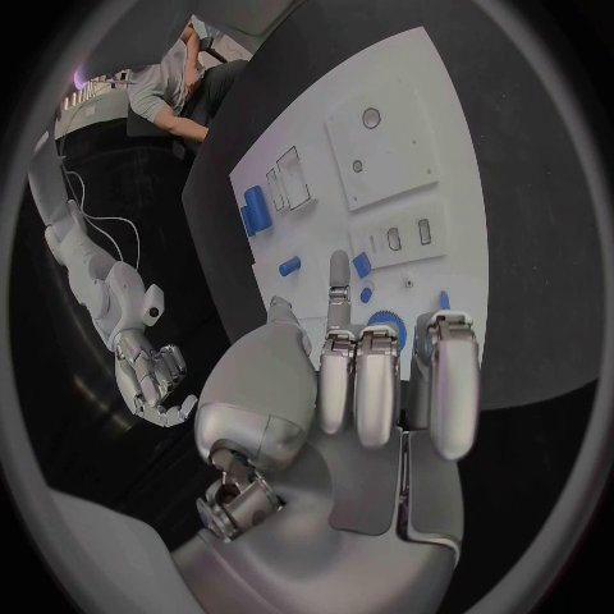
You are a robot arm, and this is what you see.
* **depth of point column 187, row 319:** 66.4 cm
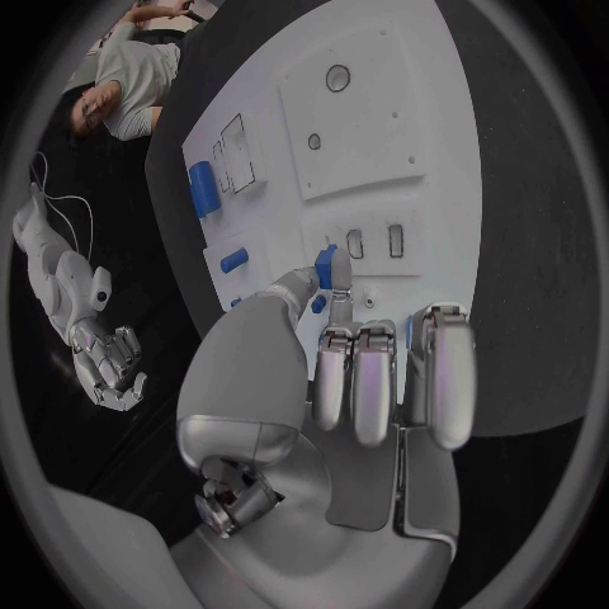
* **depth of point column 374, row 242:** 13.8 cm
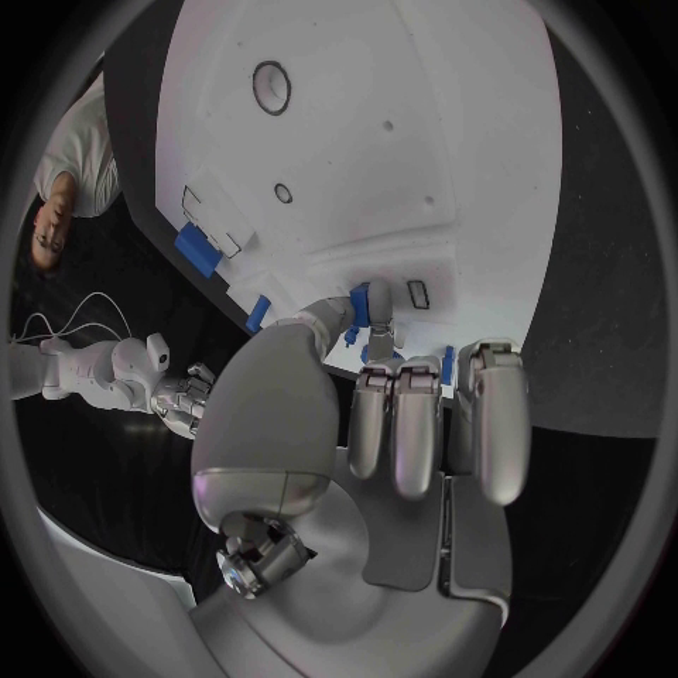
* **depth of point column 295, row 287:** 19.4 cm
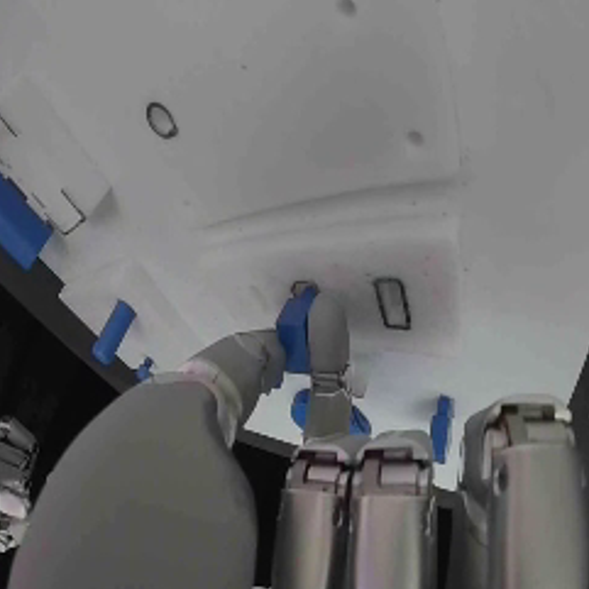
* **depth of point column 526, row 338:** 11.2 cm
